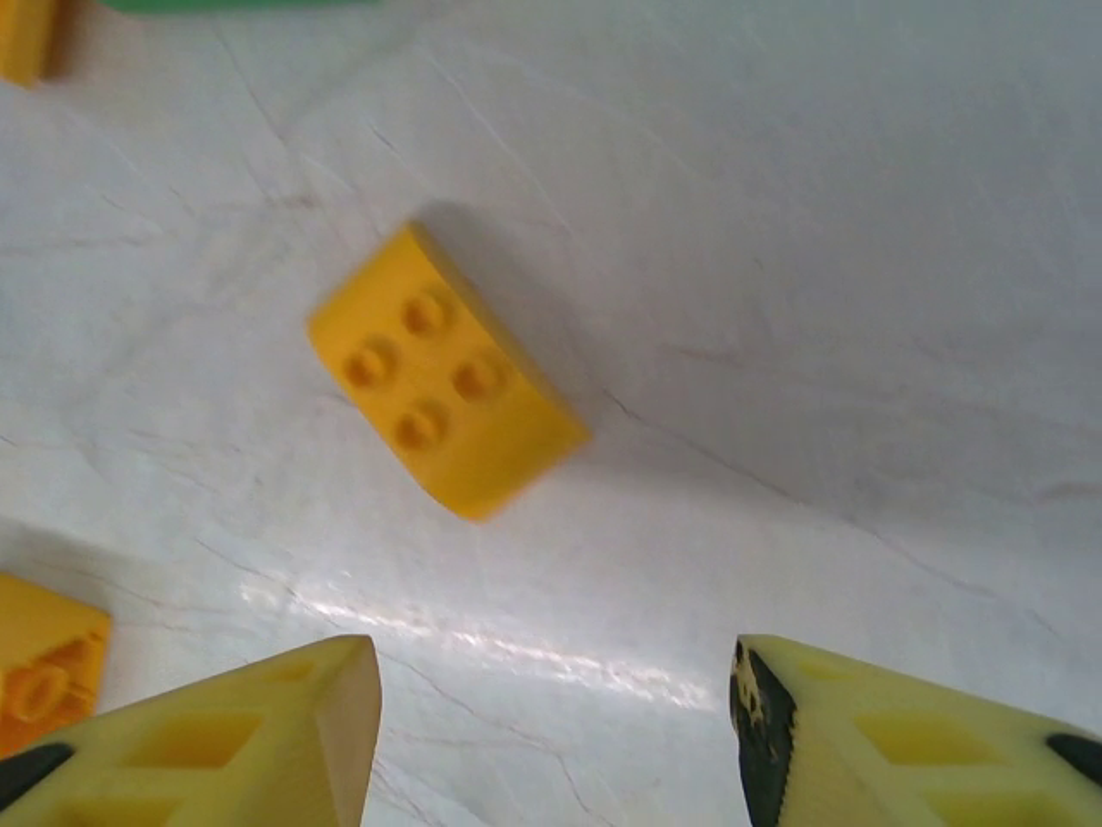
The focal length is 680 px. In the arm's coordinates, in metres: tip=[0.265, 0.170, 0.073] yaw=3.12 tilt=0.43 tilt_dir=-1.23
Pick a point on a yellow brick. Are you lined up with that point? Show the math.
Yellow brick: pixel (415, 348)
Where the gripper would land: (595, 553)
Error right in the picture: about -0.034 m
Error up in the picture: about 0.046 m
Picture right, in the arm's axes = (cos(yaw), sin(yaw)) = (cos(3.12), sin(3.12)) = (-1.000, 0.022)
Picture up, in the arm's axes = (-sin(yaw), cos(yaw)) = (-0.022, -1.000)
Move = error right * picture right + error up * picture up = -0.034 * (-1.000, 0.022) + 0.046 * (-0.022, -1.000) = (0.033, -0.047) m
New position = tip + move = (0.265, 0.170) + (0.033, -0.047) = (0.298, 0.123) m
Length of the move = sqrt(0.033^2 + (-0.047)^2) = 0.057 m
Lined up (within 0.02 m)? 0.057 >= 0.02, so no
